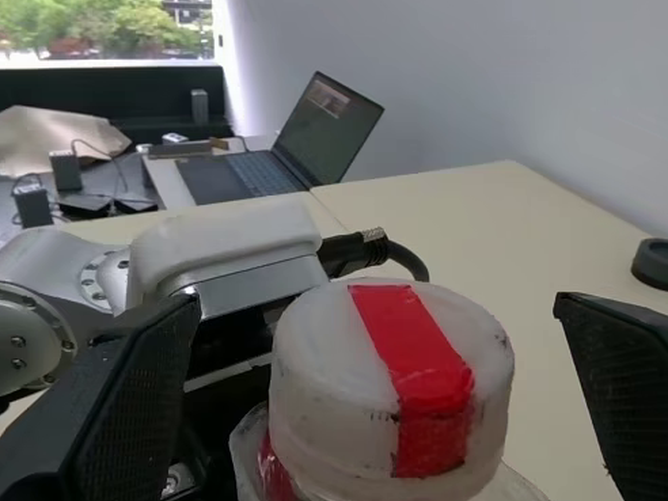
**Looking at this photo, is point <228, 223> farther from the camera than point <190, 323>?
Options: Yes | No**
Yes

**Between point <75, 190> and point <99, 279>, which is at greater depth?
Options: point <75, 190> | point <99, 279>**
point <75, 190>

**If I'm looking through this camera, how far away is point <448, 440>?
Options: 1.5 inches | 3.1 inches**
3.1 inches

